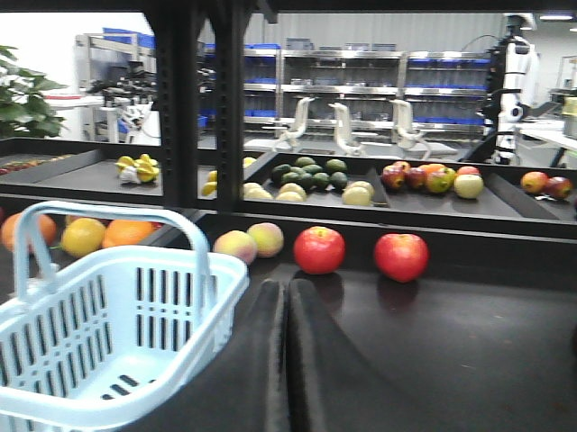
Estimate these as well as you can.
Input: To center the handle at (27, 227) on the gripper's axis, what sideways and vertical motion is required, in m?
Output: Move 0.234m left and 0.099m down.
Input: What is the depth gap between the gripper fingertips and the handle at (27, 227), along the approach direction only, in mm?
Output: 277mm ahead.
